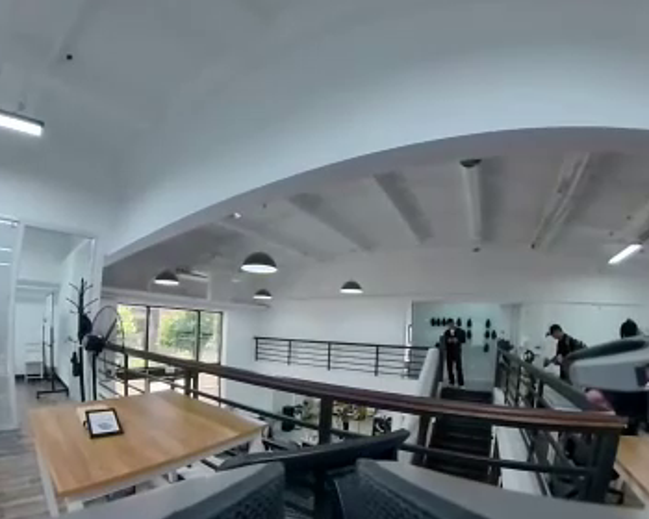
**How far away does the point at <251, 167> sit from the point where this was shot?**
approx. 1.91 m

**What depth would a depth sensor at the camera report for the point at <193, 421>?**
approx. 1.21 m

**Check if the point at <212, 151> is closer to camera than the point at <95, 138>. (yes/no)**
yes

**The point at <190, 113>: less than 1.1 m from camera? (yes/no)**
no

